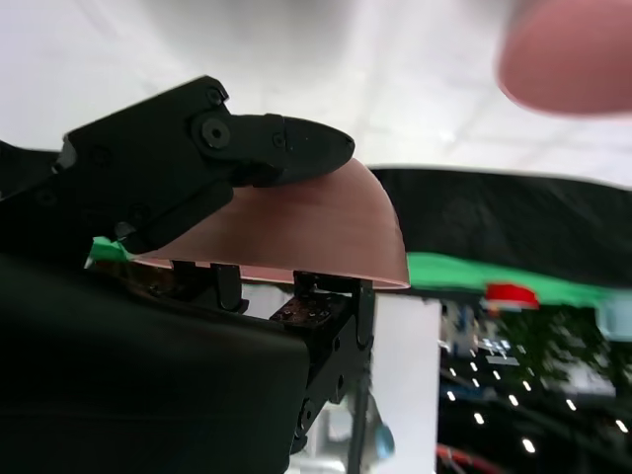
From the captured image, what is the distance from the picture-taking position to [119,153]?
0.237 ft

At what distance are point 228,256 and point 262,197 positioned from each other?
2.0 centimetres

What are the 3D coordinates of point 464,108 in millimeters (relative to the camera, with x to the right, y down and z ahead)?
(123, -112, 328)

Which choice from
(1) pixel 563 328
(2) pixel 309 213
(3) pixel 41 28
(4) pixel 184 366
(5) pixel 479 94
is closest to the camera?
(4) pixel 184 366

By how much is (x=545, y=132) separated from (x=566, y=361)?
3.344 meters

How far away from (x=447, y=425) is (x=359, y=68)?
5536 millimetres

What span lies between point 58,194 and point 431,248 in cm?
68.0

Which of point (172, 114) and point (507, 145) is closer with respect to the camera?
point (172, 114)

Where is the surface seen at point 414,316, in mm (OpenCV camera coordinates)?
(430, 345, 1755)

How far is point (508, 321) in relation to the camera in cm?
315.7

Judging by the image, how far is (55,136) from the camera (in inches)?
16.90

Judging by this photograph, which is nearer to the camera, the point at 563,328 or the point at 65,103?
the point at 65,103

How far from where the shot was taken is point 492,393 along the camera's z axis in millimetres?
4717

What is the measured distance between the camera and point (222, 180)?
0.087 m

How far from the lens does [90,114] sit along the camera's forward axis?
0.368 m

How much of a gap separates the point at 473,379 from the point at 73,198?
546.5 cm

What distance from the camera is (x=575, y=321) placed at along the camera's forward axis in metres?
2.963

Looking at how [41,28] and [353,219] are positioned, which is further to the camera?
[41,28]

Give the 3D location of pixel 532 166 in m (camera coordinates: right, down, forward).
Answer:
(0.249, -0.086, 0.450)

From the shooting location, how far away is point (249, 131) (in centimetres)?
9.1

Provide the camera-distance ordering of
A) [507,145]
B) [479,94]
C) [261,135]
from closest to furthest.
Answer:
[261,135] → [479,94] → [507,145]

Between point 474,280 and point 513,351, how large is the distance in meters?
2.810

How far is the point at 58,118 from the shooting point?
0.381 m
